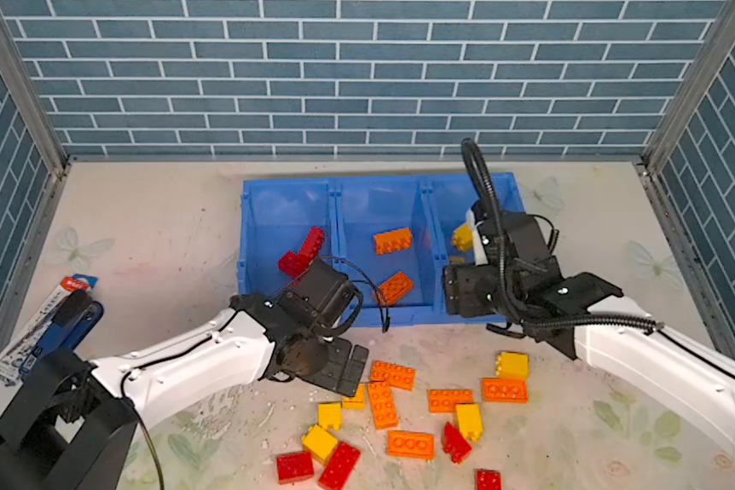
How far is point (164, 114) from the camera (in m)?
1.20
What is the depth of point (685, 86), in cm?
113.7
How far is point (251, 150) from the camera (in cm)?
127.9
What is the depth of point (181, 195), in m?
1.20
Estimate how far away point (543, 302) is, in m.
0.64
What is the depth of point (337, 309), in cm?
72.5
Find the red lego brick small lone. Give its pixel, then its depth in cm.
(487, 485), 83.6 cm
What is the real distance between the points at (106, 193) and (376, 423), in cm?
67.4
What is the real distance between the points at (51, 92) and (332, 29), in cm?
53.9
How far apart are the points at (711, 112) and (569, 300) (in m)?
0.71
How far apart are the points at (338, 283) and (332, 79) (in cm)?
53.4
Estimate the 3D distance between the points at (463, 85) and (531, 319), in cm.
61.2
